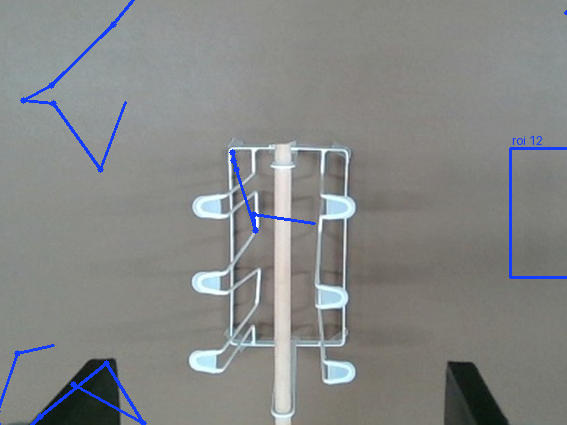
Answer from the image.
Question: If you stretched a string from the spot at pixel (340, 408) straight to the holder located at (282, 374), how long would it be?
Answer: 22.8 cm

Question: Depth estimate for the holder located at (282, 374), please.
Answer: 47.8 cm

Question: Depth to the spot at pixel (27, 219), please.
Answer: 64.6 cm

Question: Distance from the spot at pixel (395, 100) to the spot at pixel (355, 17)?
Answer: 10.0 cm

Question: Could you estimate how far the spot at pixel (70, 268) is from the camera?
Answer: 65.4 cm

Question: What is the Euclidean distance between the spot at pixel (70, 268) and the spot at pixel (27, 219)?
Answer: 7.3 cm

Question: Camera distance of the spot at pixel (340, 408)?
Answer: 67.2 cm

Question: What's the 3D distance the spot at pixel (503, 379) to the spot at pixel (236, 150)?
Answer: 41.5 cm

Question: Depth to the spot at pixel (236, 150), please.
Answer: 62.1 cm

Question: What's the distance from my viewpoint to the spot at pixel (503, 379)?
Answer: 65.7 cm

